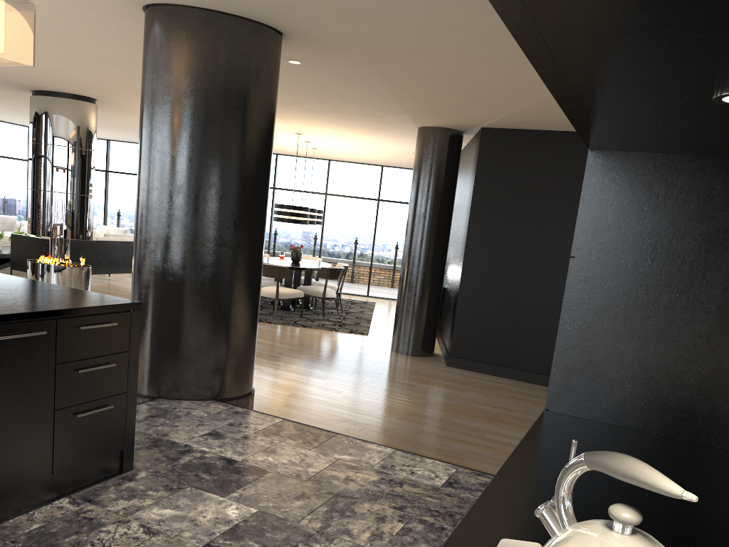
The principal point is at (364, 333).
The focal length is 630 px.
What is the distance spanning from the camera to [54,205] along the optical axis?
27.0 ft

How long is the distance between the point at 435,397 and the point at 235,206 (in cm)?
277

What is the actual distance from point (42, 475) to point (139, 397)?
170cm

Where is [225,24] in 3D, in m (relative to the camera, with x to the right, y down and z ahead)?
(-0.87, -1.93, 3.93)

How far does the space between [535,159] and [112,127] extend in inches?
324

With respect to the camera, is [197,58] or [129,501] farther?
[197,58]

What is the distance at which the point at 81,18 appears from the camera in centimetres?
442

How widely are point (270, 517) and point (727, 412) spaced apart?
6.14 ft

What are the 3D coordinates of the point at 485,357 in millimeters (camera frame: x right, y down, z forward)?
(1397, 278, 7232)

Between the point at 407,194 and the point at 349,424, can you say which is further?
the point at 407,194

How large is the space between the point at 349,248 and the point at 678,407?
11634 millimetres

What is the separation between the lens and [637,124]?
144 centimetres

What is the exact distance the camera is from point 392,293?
1335 centimetres

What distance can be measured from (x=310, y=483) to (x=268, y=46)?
2.82 m

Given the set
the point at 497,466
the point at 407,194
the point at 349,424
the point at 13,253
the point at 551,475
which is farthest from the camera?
the point at 407,194

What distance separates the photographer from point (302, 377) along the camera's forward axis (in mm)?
6146

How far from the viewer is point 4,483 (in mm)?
2488

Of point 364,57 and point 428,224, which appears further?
point 428,224

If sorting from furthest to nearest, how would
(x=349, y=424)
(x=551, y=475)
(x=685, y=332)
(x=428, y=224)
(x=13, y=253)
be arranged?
(x=13, y=253) → (x=428, y=224) → (x=349, y=424) → (x=685, y=332) → (x=551, y=475)

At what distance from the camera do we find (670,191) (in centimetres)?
180

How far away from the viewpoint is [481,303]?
23.6ft

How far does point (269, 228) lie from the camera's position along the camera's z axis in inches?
523

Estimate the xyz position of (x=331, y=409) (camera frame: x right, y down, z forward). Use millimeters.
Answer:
(-275, 633, 5228)
